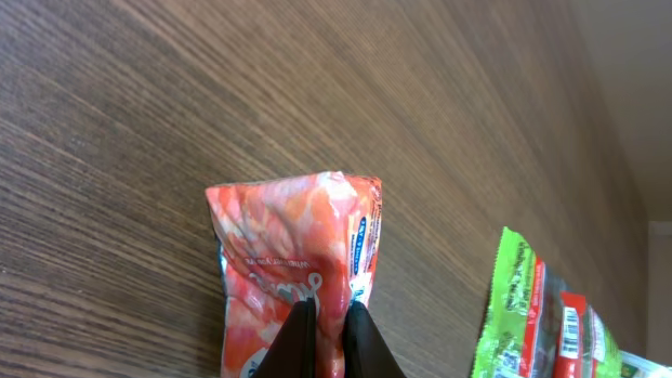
[INFO] viewer distance to the red-orange snack packet at column 297, row 256: 0.097 m
[INFO] 3D distance between point column 152, row 121 and the red-orange snack packet at column 297, row 256: 0.063 m
[INFO] front-most of point column 565, row 245, point column 288, row 253: point column 288, row 253
[INFO] distance between point column 339, row 238 and point column 633, row 23: 0.525 m
[INFO] estimated 3D distance, point column 565, row 245 to point column 442, row 151: 0.237 m
